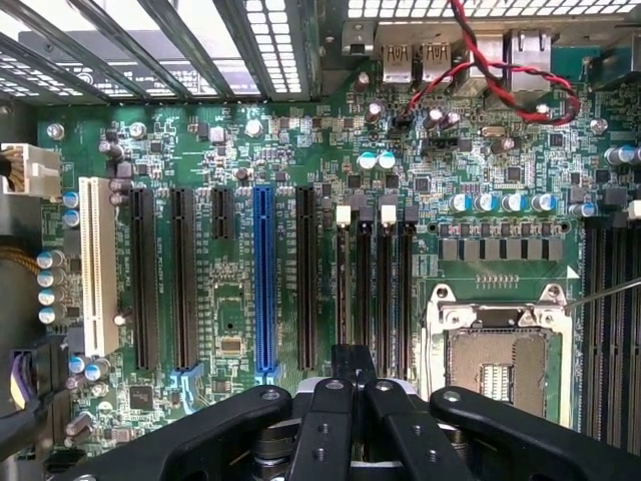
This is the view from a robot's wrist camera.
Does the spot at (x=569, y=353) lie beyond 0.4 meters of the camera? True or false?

false

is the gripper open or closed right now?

the gripper looks closed.

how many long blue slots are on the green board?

just one

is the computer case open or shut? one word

open

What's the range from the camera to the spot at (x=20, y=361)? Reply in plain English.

I'd say 0.176 meters.

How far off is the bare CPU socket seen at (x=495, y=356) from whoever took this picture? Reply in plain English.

Roughly 0.198 meters.

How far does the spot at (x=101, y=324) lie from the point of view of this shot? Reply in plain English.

The depth is 0.187 meters.

